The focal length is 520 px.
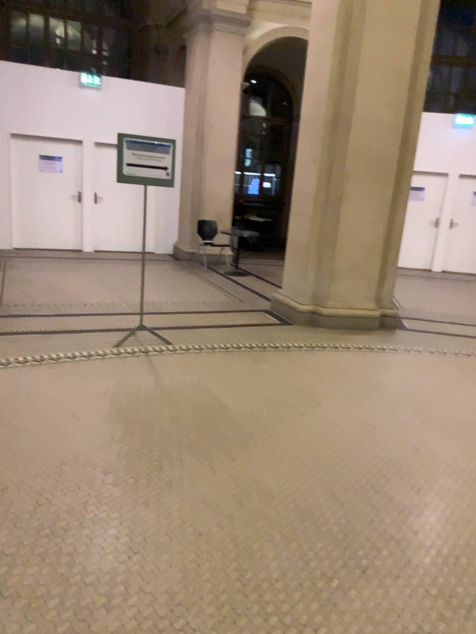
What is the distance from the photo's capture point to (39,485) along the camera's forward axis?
101 inches

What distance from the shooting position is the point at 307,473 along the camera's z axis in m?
2.84

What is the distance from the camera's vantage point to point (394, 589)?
206 centimetres

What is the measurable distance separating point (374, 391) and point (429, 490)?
1.36 meters

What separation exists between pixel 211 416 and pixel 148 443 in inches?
21.0

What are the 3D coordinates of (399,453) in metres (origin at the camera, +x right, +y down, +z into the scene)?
(0.97, 0.86, 3.14)

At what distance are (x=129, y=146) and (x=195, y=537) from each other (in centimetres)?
330

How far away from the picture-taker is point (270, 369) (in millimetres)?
4438

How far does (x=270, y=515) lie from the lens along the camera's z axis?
2.46 metres

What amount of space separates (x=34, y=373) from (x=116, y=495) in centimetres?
174

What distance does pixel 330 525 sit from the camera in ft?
7.93

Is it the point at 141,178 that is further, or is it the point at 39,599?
the point at 141,178

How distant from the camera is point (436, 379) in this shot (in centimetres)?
450

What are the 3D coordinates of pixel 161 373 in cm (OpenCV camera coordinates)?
(-60, 51, 414)

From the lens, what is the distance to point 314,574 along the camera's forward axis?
6.90ft

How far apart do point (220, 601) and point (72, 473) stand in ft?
3.65

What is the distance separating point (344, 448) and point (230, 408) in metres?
0.83

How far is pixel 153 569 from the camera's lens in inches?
81.1

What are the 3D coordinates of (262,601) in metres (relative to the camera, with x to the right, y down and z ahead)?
(0.10, 1.09, 1.95)
